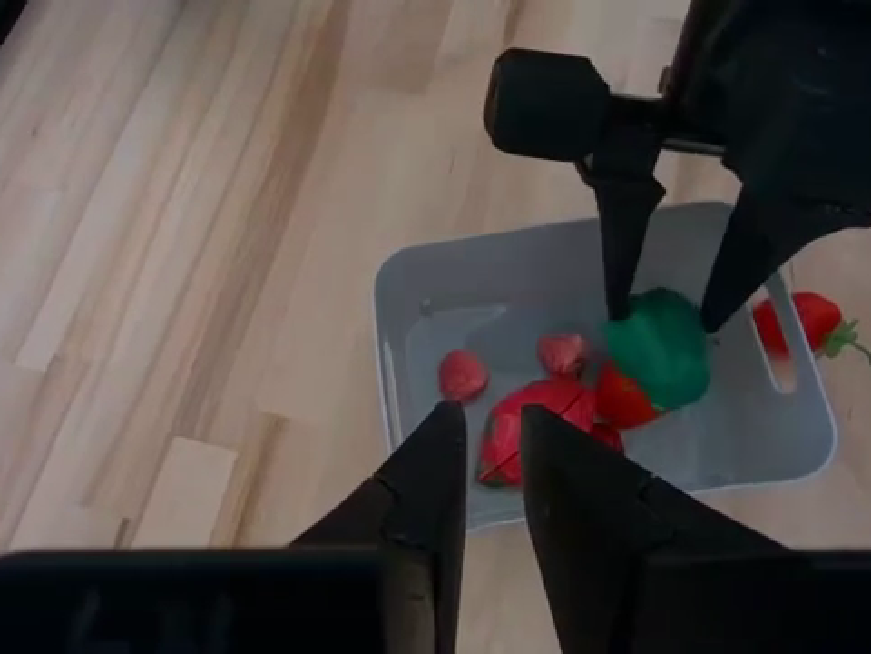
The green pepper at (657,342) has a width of 4.9 centimeters.
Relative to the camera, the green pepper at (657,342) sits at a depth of 26.6 centimeters.
